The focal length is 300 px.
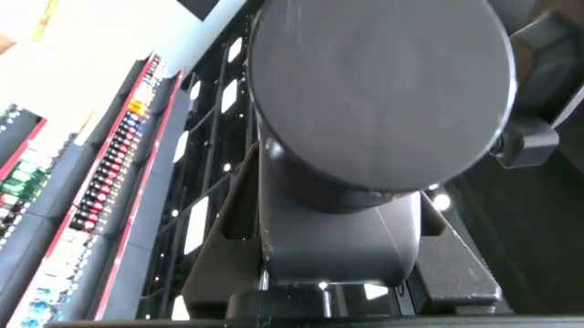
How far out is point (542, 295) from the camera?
6.532ft

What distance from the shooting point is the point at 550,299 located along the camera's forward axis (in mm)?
1961

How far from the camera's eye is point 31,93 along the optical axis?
0.739 meters

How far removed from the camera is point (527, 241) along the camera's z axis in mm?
2181

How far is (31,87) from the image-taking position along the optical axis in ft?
2.391

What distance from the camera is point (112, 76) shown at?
909 mm
